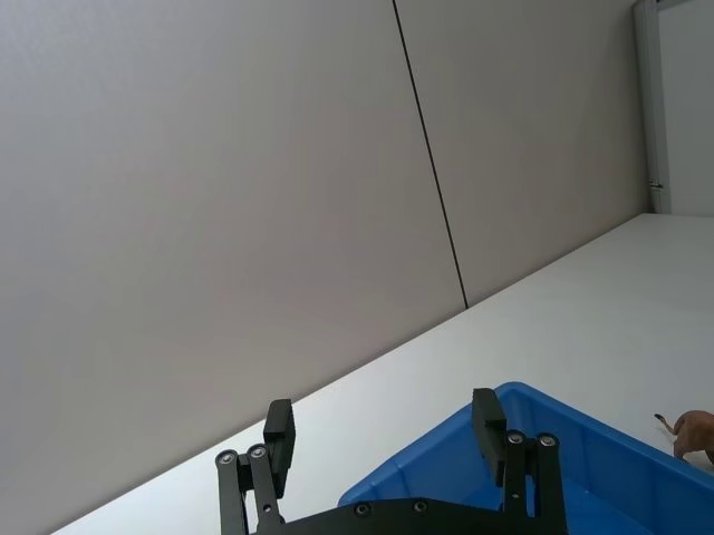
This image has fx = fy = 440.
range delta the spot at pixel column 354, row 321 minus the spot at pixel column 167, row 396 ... 0.091 meters.
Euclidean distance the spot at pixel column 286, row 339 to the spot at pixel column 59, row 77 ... 0.357 meters.
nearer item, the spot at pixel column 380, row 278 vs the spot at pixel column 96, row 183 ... The spot at pixel column 96, row 183.
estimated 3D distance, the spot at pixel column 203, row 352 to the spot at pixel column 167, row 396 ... 0.061 meters.
